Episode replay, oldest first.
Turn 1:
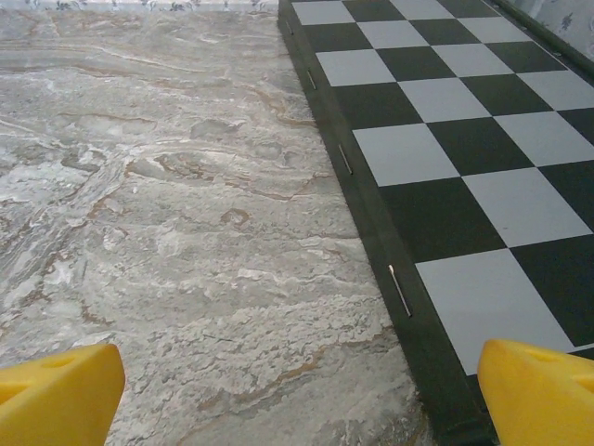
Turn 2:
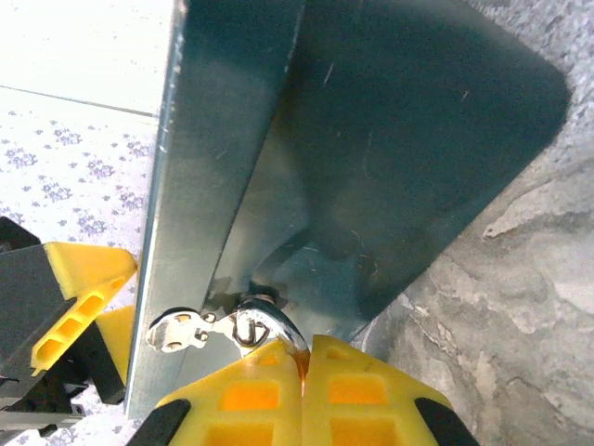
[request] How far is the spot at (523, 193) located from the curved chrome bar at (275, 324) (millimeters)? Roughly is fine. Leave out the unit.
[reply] 63
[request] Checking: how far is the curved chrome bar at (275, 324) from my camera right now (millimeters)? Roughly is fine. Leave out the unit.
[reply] 85
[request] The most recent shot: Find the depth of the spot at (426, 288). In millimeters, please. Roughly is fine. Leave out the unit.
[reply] 102
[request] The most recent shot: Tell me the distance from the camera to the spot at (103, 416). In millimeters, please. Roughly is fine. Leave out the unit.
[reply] 589
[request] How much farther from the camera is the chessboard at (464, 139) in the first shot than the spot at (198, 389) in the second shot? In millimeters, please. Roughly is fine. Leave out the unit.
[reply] 113
